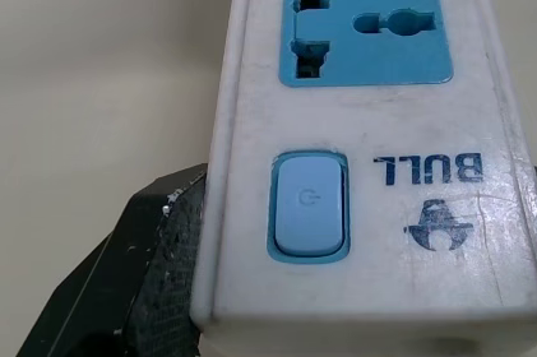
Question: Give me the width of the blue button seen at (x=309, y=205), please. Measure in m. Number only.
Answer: 0.011

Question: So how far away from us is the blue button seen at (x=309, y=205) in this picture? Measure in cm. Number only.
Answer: 8.1

